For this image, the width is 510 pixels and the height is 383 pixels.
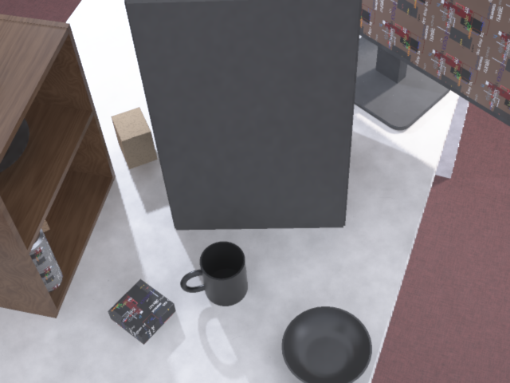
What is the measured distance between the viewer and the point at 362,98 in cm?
156.8

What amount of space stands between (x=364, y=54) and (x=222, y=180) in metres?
0.500

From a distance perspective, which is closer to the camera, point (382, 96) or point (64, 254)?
point (64, 254)

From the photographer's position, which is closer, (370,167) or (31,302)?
(31,302)

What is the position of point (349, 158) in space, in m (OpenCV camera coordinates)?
(0.145, -0.051, 1.260)

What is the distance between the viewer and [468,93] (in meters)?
1.438

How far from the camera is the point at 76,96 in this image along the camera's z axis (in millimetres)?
1319

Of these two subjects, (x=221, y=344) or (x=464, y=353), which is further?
(x=464, y=353)

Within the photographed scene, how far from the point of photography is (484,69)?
54.06 inches

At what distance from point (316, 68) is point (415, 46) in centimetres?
42.9

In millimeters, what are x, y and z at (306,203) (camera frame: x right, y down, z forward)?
(85, 20, 1352)

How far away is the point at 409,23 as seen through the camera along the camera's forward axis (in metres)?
1.441

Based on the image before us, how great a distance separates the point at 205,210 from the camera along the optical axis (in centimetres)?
137.0

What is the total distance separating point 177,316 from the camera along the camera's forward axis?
4.331ft

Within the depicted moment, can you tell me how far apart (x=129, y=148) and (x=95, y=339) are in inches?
13.79

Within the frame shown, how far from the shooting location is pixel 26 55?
1165 mm
